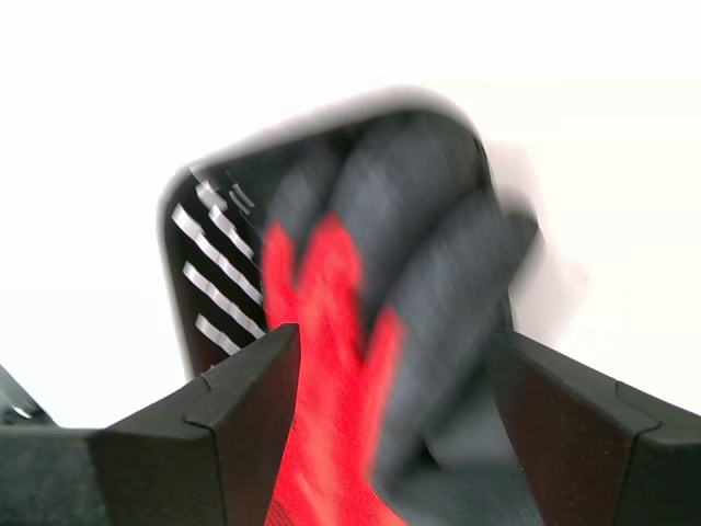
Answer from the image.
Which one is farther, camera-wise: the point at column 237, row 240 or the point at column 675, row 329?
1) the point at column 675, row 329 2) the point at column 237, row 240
2
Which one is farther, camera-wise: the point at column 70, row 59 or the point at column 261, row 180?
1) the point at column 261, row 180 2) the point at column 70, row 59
2
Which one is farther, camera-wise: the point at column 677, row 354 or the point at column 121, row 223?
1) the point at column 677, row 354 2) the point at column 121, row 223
2
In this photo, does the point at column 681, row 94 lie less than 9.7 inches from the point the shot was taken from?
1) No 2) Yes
2
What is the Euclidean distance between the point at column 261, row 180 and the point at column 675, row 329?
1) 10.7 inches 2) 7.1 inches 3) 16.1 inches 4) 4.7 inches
2
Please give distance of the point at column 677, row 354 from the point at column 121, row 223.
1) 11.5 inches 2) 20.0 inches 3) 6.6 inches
1
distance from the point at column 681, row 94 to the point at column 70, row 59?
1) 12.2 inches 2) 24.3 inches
1
